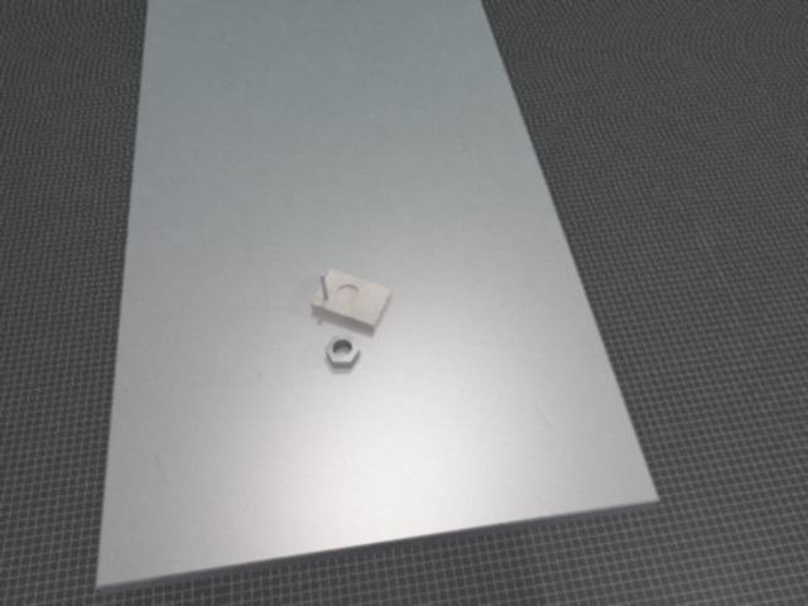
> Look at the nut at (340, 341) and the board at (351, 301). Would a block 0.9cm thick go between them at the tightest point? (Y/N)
Y
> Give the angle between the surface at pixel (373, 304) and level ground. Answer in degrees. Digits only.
0
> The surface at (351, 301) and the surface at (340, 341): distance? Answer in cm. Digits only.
5.3
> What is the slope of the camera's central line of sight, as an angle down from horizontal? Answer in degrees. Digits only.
57
